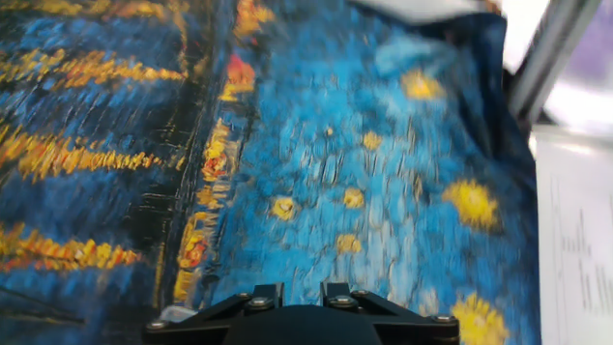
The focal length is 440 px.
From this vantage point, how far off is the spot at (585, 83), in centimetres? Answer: Approximately 53.9 centimetres.
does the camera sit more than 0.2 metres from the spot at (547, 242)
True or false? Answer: True.
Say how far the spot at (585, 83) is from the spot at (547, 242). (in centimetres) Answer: Approximately 26.4 centimetres.
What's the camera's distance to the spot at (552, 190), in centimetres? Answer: Approximately 41.4 centimetres.
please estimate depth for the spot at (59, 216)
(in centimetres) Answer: Approximately 43.1 centimetres.
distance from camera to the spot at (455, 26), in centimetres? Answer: Approximately 59.8 centimetres.
